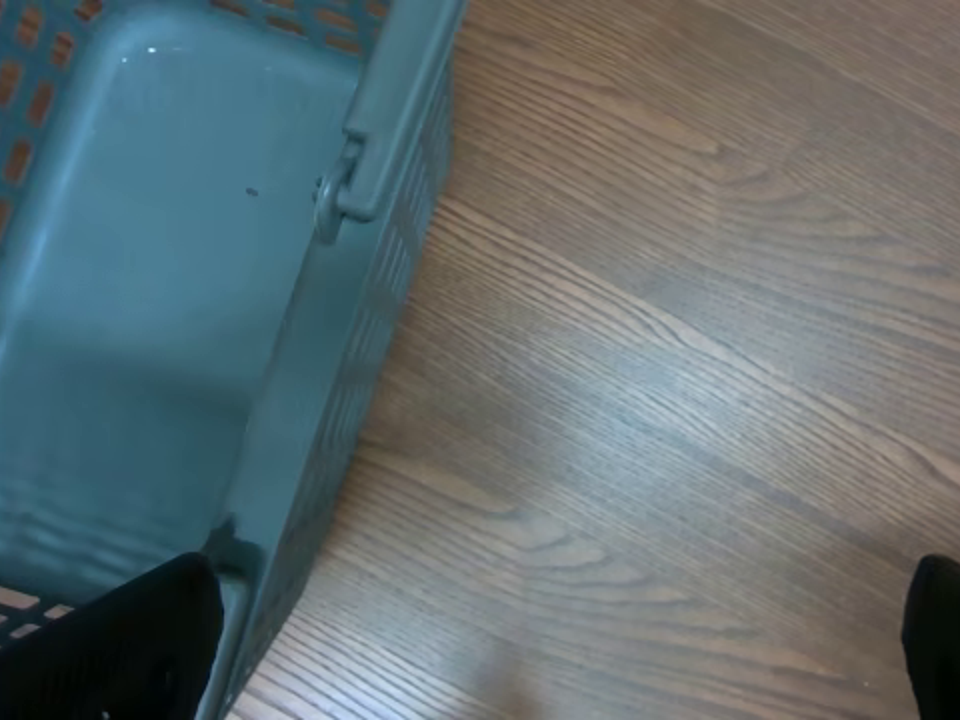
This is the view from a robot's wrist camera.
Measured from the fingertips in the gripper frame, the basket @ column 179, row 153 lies 23.9 cm left, 1.1 cm up and 35.8 cm forward.
